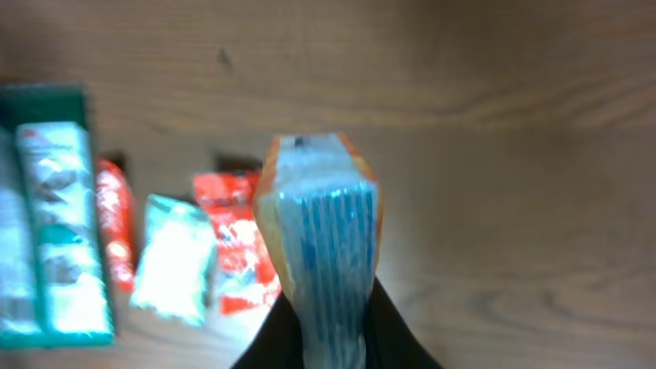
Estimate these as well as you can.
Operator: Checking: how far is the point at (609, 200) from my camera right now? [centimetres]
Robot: 35.5
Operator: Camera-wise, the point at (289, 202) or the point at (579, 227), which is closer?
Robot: point at (289, 202)
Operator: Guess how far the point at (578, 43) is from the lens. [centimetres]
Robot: 33.7
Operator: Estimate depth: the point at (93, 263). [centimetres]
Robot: 37.6
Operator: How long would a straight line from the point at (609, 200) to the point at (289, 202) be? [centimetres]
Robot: 42.6
